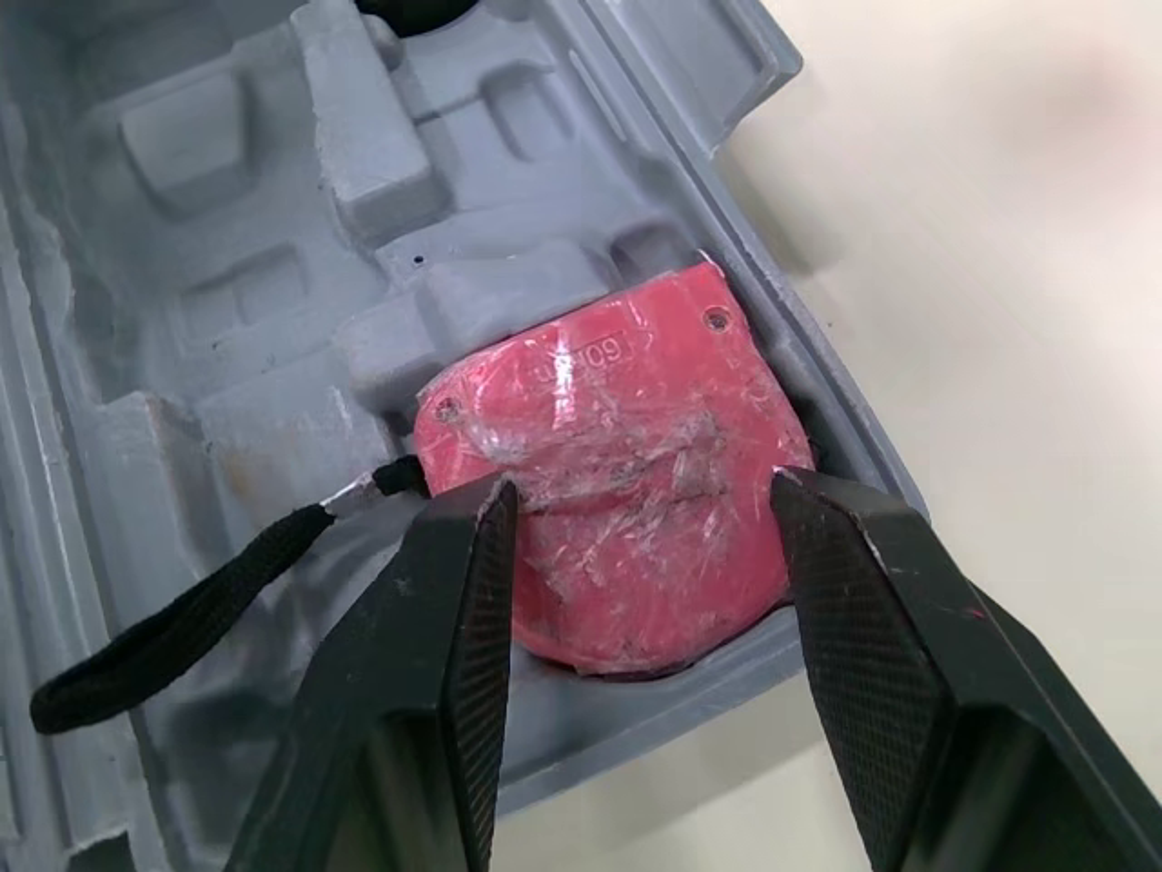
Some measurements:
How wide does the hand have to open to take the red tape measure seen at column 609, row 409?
4.7 cm.
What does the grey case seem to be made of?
Molded plastic
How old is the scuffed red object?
Can't tell from the photo
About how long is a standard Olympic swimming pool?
A standard Olympic swimming pool is 50 meters long.
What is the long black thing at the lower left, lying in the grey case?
It looks like a fabric wrist strap.
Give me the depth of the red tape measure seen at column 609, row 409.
10.9 cm.
